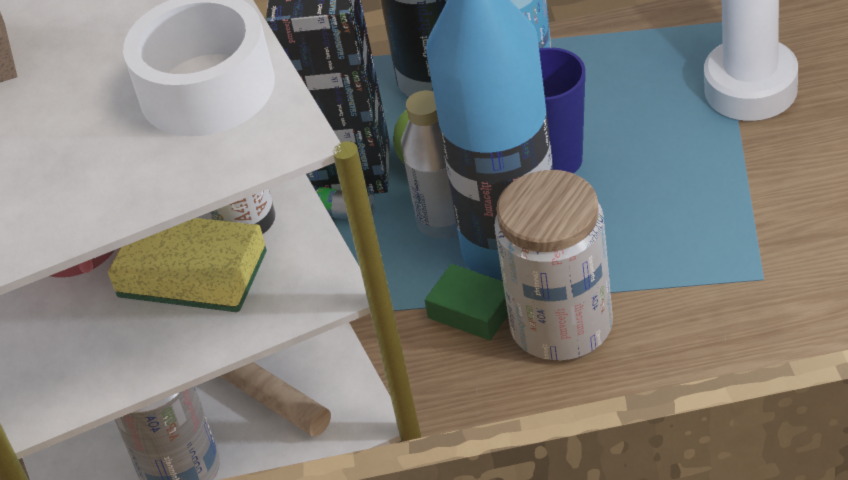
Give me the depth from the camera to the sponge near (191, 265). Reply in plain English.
It's roughly 1.37 meters from the lens.
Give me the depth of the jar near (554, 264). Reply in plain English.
It's roughly 1.41 meters from the lens.
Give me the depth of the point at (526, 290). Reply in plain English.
It's roughly 1.45 meters from the lens.
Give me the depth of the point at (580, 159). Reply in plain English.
It's roughly 1.65 meters from the lens.
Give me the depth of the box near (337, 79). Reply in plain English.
It's roughly 1.57 meters from the lens.
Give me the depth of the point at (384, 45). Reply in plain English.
It's roughly 3.00 meters from the lens.
